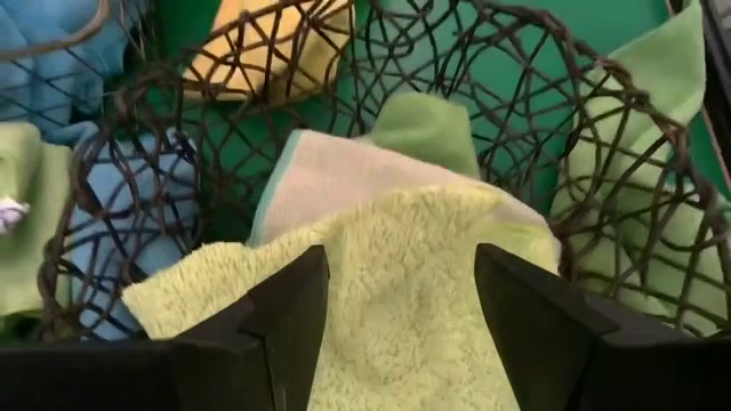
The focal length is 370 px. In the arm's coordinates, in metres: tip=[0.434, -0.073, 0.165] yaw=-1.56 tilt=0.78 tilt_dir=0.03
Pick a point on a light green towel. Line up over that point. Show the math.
Light green towel: at (377, 263)
Going straight down, the gripper lands at: (394, 290)
Offset right in the picture ≈ -0.006 m
Offset up in the picture ≈ 0.010 m
Picture right, in the arm's axes = (cos(yaw), sin(yaw)) = (cos(-1.56), sin(-1.56)) = (0.011, -1.000)
Picture up, in the arm's axes = (-sin(yaw), cos(yaw)) = (1.000, 0.011)
Move = offset right × picture right + offset up × picture up = -0.006 × (0.011, -1.000) + 0.010 × (1.000, 0.011) = (0.010, 0.006) m
Goal = tip + move = (0.434, -0.073) + (0.010, 0.006) = (0.444, -0.067) m
Length of the move = √(0.010² + 0.006²) = 0.012 m
Lined up before moving (within 0.02 m)? 0.012 < 0.02, so yes
